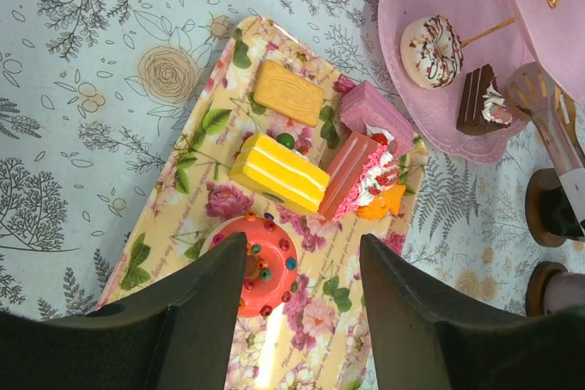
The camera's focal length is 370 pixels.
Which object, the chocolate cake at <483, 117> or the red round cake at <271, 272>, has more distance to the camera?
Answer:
chocolate cake
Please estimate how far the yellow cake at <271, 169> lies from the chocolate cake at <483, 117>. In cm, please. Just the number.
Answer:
25.1
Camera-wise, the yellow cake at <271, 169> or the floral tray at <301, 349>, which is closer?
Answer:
yellow cake
